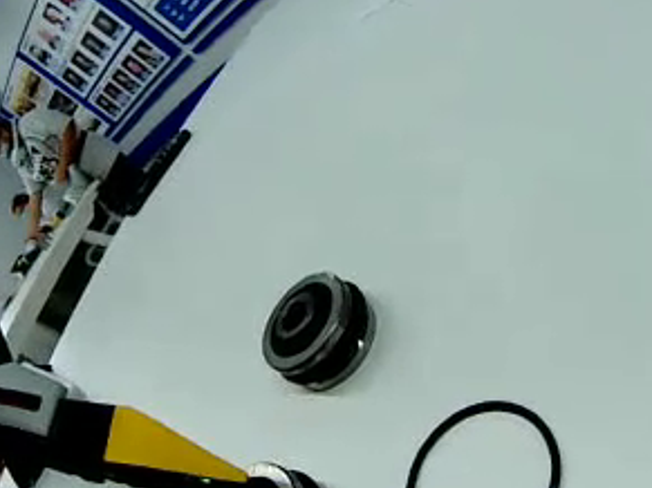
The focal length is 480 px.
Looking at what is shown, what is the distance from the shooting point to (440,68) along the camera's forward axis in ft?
0.845

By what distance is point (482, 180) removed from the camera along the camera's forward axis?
0.177 meters

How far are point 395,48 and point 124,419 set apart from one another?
0.299m

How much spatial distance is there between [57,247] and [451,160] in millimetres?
1988

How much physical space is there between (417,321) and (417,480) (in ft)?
0.182

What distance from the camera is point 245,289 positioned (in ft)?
0.859

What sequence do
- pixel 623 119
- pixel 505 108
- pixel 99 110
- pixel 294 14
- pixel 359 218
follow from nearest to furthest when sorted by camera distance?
1. pixel 623 119
2. pixel 505 108
3. pixel 359 218
4. pixel 294 14
5. pixel 99 110

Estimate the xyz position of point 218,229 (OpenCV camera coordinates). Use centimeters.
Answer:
(-8.0, -1.2, 35.0)

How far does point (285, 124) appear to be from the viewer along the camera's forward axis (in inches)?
15.41

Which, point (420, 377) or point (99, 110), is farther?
point (99, 110)

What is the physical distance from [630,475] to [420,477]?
0.059 metres

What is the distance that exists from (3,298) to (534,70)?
438.7 centimetres

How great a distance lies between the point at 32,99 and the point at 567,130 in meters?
4.124

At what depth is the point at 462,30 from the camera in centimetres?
26.9

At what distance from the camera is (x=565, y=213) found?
0.139m

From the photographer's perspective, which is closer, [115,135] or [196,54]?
[196,54]

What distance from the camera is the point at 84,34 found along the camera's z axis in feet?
8.625

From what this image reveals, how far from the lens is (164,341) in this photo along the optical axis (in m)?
0.299

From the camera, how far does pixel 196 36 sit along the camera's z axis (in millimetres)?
2540

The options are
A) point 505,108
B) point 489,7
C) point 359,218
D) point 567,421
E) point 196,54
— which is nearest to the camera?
point 567,421

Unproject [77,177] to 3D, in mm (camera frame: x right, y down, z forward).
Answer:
(-1244, -360, 2151)

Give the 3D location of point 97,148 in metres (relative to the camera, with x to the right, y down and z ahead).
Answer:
(-1.196, -0.530, 2.277)

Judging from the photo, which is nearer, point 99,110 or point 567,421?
point 567,421
